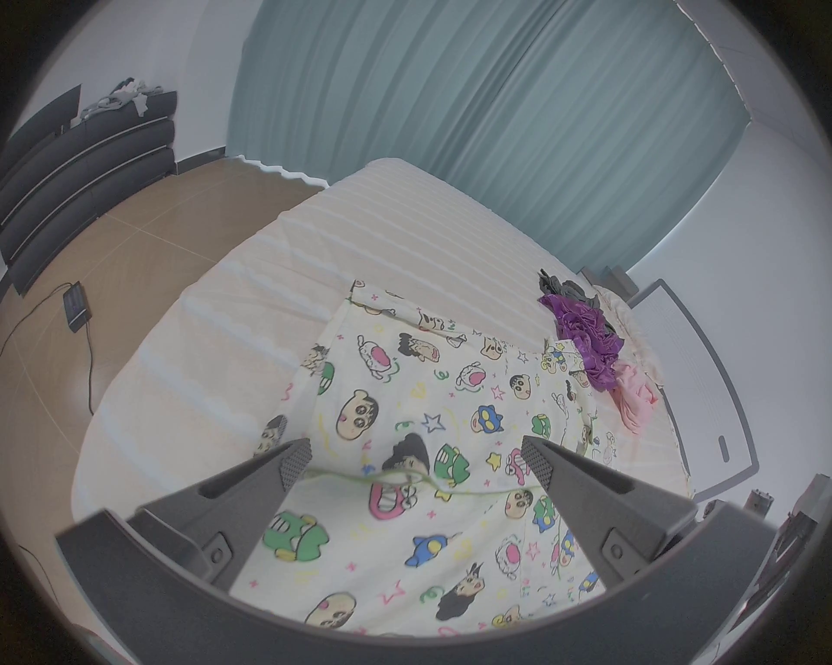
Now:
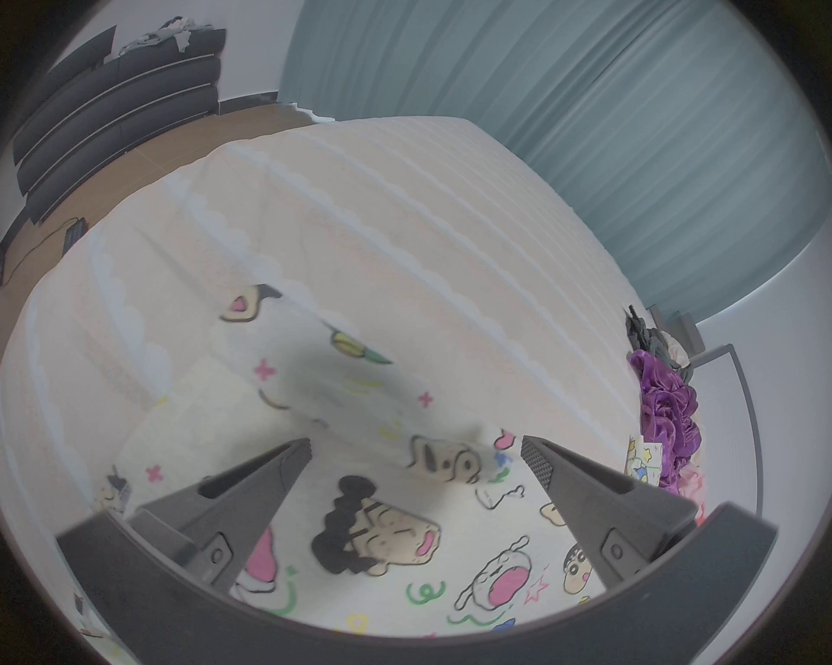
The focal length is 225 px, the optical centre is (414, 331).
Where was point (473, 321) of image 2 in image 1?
[429, 286]
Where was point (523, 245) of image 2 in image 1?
[449, 249]
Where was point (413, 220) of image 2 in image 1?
[392, 249]
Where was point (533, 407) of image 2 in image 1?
[465, 316]
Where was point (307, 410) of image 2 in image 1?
[385, 312]
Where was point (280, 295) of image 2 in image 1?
[358, 284]
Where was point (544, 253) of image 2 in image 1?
[463, 251]
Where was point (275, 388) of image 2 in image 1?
[373, 307]
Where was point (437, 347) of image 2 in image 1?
[417, 295]
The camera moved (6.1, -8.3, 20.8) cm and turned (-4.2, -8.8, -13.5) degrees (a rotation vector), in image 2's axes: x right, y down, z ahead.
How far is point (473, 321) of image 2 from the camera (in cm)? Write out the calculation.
Match in image 1: (429, 286)
Lens distortion: small
Without the rotation = (429, 286) rotated by (4.2, 8.8, 13.5) degrees = (477, 276)
Shift in y = 276 - 321 = -45 px
Pixels from centre = 276 - 331 = -55 px
Depth = (focal length * move down - pixels from centre * move ahead) / shift = (225 * (-8.3) - (-55) * 20.8) / (-45) = (-1867.5 - (-1144)) / (-45) = -723.5 / (-45) = 16.1 cm
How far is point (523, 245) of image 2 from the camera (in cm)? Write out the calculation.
Match in image 1: (449, 249)
Lens distortion: too large to triangulate
Depth by eye ~ 27.5 cm
